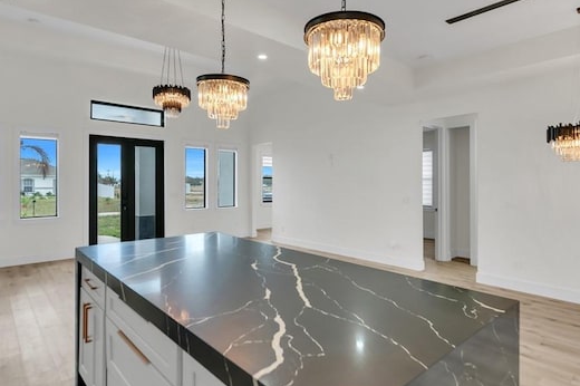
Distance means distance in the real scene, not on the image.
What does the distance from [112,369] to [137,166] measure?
5.80 meters

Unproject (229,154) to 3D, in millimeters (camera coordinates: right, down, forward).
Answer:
(-1479, -944, 8437)

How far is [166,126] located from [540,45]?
6.32 metres

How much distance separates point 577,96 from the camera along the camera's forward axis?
4037 millimetres

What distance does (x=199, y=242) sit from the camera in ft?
8.56

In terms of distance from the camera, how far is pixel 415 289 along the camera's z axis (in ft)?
5.09

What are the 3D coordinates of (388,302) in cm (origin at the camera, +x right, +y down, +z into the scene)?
(38, 42, 137)

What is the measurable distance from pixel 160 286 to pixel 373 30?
1.53 meters

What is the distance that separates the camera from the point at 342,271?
185cm

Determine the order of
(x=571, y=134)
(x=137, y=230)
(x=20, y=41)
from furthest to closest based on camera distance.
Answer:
(x=137, y=230) > (x=20, y=41) > (x=571, y=134)

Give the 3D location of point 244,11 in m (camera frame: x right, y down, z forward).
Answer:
(-0.41, -1.66, 3.14)

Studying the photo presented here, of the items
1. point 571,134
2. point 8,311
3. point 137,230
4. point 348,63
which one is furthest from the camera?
point 137,230

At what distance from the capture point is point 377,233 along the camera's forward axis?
6.08 meters

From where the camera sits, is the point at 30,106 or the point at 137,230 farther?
the point at 137,230

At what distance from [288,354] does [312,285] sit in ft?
2.18

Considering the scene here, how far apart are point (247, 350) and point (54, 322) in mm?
3415

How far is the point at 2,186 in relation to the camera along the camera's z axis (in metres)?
5.50

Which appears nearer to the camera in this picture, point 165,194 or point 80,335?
point 80,335

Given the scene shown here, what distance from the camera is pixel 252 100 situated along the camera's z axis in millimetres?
8343

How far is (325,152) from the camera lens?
22.5 ft

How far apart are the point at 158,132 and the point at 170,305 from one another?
646cm

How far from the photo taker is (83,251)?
2.23 metres

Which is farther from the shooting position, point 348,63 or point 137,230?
point 137,230
